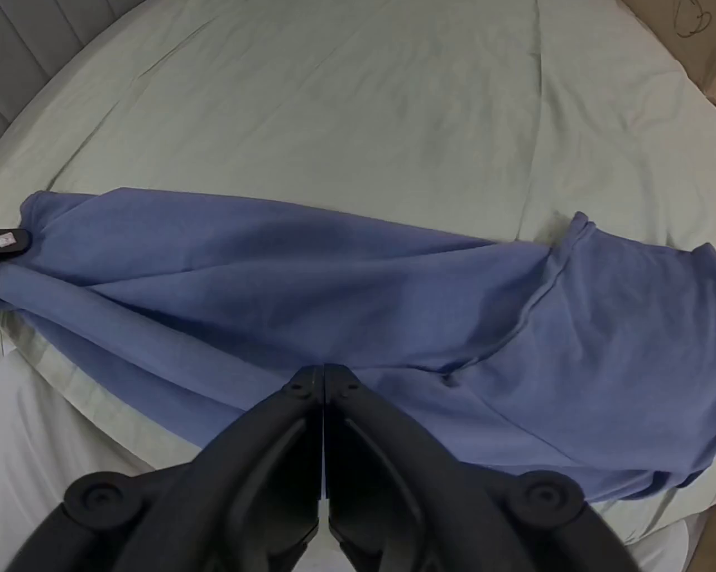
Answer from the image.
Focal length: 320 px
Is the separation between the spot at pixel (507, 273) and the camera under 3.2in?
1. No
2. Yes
1.

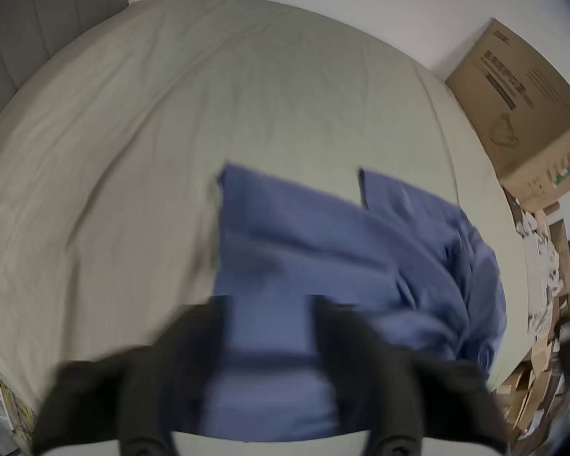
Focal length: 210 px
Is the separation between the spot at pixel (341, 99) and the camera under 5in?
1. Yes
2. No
2.

